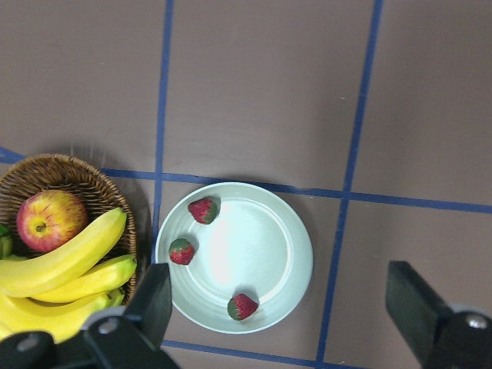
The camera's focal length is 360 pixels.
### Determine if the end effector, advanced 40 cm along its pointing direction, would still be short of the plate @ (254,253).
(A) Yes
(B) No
B

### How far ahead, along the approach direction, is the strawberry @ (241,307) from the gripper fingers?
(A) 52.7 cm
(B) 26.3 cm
B

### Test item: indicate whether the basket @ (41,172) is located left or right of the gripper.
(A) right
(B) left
B

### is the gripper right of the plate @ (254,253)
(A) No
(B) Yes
B

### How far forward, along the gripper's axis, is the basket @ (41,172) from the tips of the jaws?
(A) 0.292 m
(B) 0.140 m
A

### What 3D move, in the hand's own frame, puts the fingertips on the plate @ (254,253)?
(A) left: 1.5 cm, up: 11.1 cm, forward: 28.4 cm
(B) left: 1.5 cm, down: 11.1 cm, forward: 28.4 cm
B

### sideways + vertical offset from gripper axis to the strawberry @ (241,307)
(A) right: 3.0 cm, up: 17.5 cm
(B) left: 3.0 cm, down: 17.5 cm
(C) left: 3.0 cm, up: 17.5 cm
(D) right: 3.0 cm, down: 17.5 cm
B

